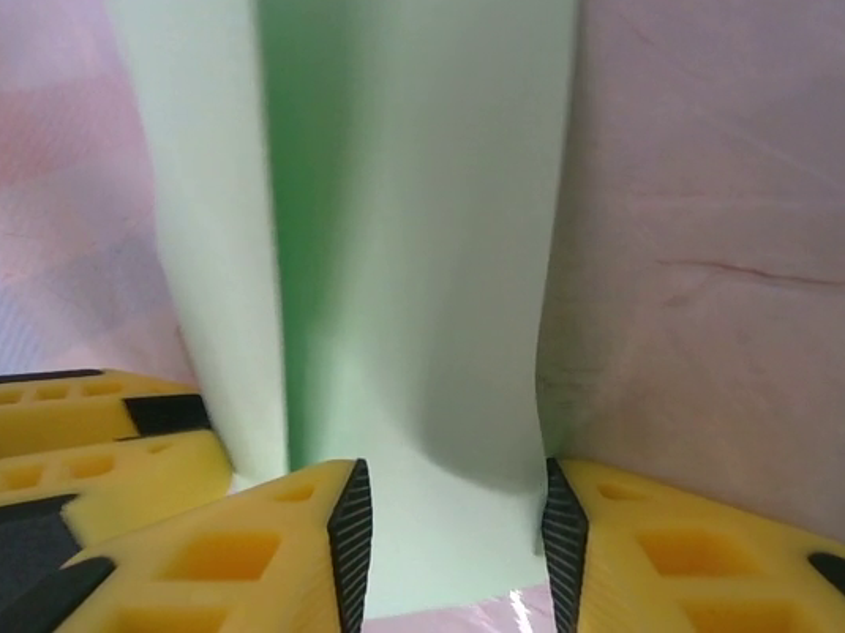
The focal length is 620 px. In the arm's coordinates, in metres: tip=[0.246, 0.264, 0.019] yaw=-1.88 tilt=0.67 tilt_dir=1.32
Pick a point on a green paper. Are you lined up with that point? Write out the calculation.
Green paper: pixel (416, 2)
Spot straight below the gripper: (485, 458)
Gap right in the image ≈ -0.011 m
Gap up in the image ≈ 0.067 m
Image right, in the arm's axes = (cos(yaw), sin(yaw)) = (cos(-1.88), sin(-1.88)) = (-0.304, -0.953)
Image up, in the arm's axes = (-sin(yaw), cos(yaw)) = (0.953, -0.304)
Move = gap right · image right + gap up · image up = -0.011 · (-0.304, -0.953) + 0.067 · (0.953, -0.304) = (0.067, -0.010) m
Target = tip + move = (0.246, 0.264) + (0.067, -0.010) = (0.313, 0.254) m
Length of the move = √(0.067² + (-0.010)²) = 0.068 m
Lined up (within 0.02 m)? 0.068 ≥ 0.02, so no
